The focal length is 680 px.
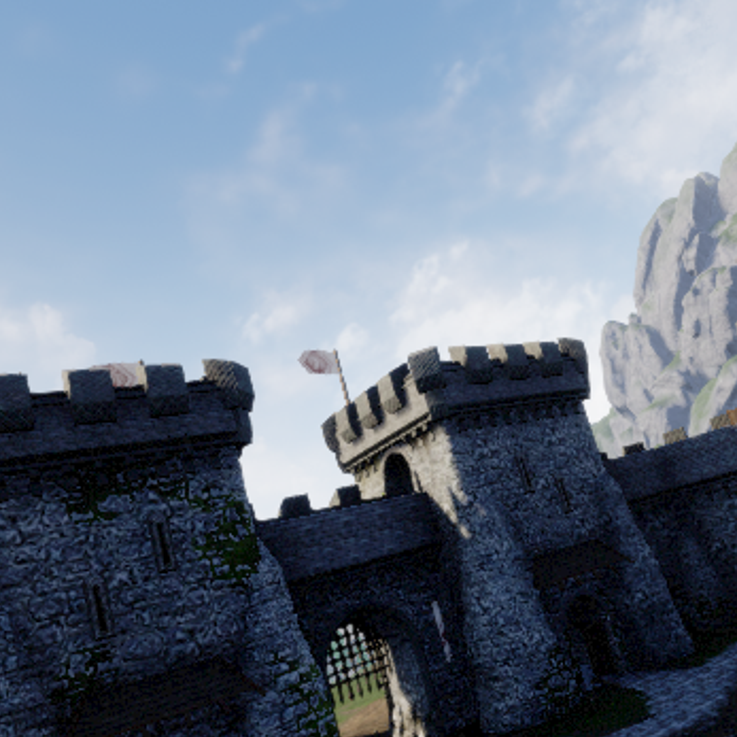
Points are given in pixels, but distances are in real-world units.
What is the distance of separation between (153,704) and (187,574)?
4.35 meters

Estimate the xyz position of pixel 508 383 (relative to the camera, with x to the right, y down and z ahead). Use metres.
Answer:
(7.20, 0.88, 34.05)

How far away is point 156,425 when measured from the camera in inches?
990

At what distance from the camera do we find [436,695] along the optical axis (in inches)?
1168

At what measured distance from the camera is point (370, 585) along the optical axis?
30448 millimetres

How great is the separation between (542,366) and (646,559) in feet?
37.2

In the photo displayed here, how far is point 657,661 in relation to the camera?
30943 millimetres

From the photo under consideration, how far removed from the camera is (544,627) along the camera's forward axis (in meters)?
28.9

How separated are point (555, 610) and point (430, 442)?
9915 millimetres

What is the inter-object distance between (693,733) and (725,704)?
279 cm

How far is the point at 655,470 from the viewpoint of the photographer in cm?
3869

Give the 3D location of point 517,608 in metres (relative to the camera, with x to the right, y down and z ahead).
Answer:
(6.57, 10.60, 28.56)

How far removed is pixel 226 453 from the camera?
26412 mm

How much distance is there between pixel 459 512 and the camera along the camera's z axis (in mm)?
31084

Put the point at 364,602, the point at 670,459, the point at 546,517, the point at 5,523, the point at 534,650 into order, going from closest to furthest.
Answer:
1. the point at 5,523
2. the point at 534,650
3. the point at 364,602
4. the point at 546,517
5. the point at 670,459

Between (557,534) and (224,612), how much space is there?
54.9 feet

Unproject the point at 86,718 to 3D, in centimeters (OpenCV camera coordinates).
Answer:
(-852, 1072, 2044)

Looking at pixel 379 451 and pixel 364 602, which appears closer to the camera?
pixel 364 602

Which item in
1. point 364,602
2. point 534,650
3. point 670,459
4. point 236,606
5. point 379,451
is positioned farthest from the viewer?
point 670,459

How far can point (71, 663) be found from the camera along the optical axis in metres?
21.4

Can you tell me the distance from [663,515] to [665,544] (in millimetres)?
1748

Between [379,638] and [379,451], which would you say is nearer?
[379,638]

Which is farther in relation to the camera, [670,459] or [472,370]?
[670,459]
